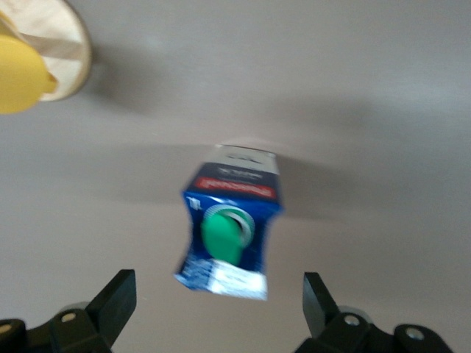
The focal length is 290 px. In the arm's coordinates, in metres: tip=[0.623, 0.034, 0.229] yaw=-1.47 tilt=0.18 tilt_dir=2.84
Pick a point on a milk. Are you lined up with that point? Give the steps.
Milk: pixel (231, 220)
Going straight down, the gripper lands at: (224, 263)
Error right in the picture ≈ 0.005 m
Error up in the picture ≈ 0.028 m
Picture right, in the arm's axes = (cos(yaw), sin(yaw)) = (cos(-1.47), sin(-1.47)) = (0.101, -0.995)
Picture up, in the arm's axes = (-sin(yaw), cos(yaw)) = (0.995, 0.101)
Move = error right * picture right + error up * picture up = 0.005 * (0.101, -0.995) + 0.028 * (0.995, 0.101) = (0.028, -0.002) m
New position = tip + move = (0.623, 0.034) + (0.028, -0.002) = (0.651, 0.032) m
Distance to move = sqrt(0.028^2 + (-0.002)^2) = 0.028 m
Lined up (within 0.02 m)? 0.028 >= 0.02, so no
